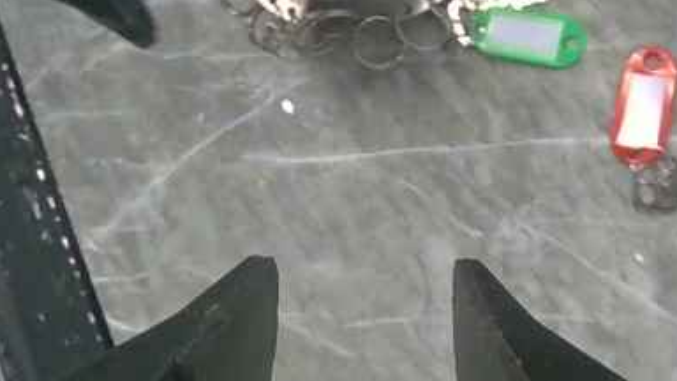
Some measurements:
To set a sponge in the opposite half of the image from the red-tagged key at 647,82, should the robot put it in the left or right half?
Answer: left
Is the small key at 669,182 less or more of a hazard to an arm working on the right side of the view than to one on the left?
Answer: more
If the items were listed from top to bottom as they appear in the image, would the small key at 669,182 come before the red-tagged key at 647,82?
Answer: no
